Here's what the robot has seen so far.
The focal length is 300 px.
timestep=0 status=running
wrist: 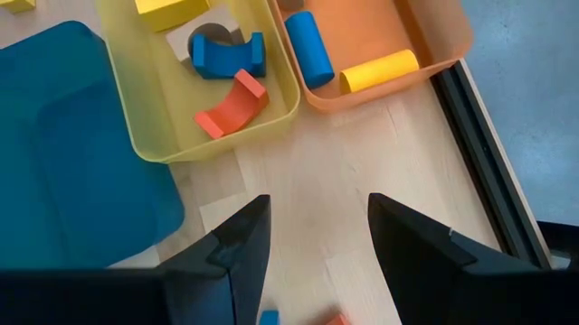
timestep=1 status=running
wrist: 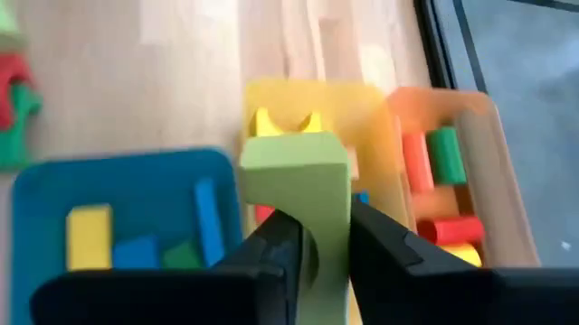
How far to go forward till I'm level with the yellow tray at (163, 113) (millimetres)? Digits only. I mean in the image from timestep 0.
178
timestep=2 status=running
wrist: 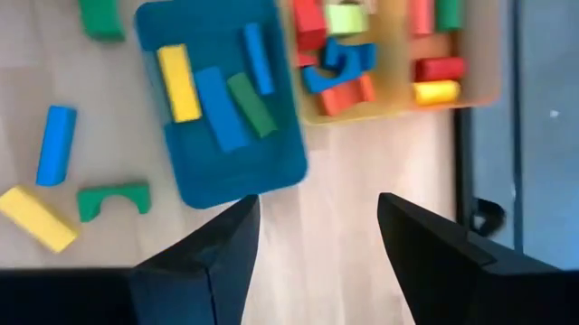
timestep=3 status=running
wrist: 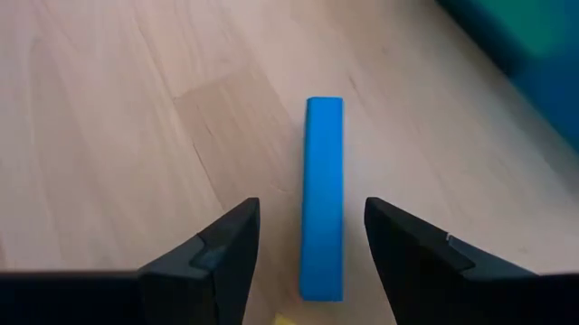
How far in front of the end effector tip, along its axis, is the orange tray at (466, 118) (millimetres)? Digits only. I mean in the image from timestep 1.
223
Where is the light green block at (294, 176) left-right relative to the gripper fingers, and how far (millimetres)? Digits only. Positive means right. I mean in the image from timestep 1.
-9
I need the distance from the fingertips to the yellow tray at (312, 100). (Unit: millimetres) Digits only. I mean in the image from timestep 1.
177
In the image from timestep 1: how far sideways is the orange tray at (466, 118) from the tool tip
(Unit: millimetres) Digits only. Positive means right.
183
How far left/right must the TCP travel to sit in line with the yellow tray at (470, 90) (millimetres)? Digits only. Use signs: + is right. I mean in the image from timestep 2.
226
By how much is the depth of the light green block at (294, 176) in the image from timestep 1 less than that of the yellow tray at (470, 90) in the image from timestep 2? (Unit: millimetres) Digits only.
305
